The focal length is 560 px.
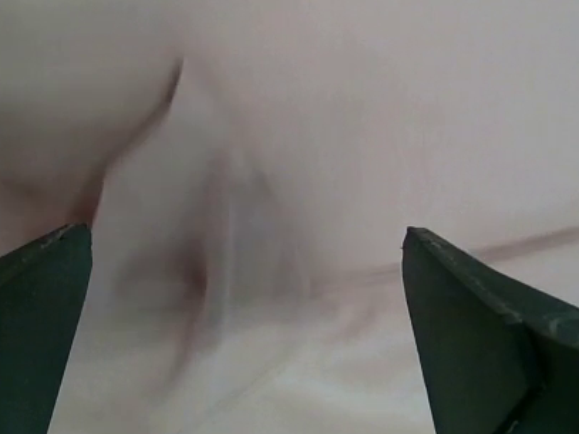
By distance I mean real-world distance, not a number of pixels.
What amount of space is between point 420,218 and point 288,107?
3.47 inches

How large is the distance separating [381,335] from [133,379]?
0.121m

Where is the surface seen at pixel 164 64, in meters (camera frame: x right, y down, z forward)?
(-0.045, -0.055, 0.195)

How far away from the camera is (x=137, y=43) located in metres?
0.189

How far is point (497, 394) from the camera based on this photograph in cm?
9.2

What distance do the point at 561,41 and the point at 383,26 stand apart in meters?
0.090

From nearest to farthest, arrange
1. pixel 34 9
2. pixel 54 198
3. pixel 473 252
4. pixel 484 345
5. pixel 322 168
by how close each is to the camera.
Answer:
pixel 484 345
pixel 34 9
pixel 54 198
pixel 322 168
pixel 473 252

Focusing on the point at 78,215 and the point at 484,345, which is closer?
the point at 484,345

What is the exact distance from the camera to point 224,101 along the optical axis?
0.683 ft

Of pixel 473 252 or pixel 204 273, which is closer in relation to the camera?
pixel 204 273

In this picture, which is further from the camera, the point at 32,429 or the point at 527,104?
the point at 527,104

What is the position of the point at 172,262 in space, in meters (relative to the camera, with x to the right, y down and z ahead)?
(-0.048, 0.018, 0.230)

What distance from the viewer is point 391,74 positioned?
227 millimetres

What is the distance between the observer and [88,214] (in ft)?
0.688

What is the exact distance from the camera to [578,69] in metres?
0.258

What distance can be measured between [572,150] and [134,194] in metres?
0.210

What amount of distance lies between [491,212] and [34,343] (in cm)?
22.2

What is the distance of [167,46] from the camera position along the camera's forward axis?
0.632 ft

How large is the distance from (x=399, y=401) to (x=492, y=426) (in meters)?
0.227

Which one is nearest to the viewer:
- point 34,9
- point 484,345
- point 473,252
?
point 484,345

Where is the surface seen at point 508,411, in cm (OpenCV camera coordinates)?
(3.3, 2.9, 8.8)

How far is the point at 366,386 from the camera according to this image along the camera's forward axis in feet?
0.973

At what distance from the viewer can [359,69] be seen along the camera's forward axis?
8.70 inches
